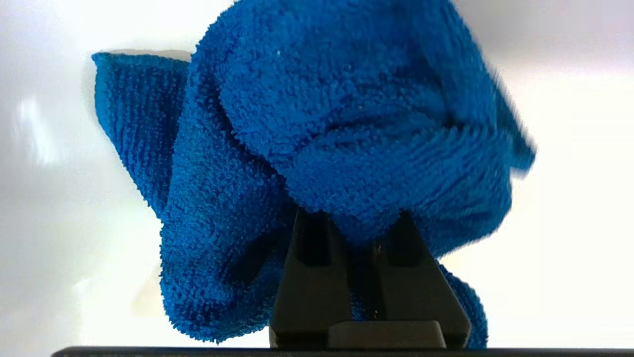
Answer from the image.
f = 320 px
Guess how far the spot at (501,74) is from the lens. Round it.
17 cm
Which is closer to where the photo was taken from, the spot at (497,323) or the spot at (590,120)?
the spot at (590,120)
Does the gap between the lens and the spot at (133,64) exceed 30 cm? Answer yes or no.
no
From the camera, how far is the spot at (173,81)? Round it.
15 cm
